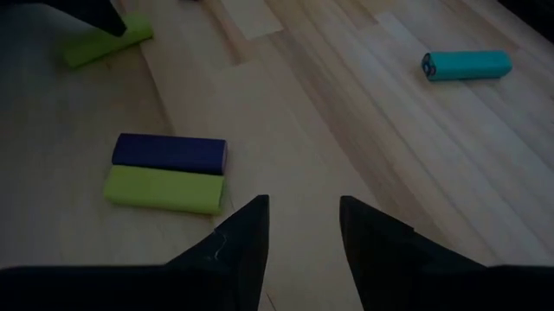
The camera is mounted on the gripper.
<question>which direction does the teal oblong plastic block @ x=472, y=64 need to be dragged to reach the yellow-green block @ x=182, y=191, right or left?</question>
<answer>left</answer>
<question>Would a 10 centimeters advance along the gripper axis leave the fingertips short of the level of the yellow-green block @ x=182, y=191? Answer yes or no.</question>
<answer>no</answer>
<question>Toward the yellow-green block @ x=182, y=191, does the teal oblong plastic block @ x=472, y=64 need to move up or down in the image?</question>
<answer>down</answer>
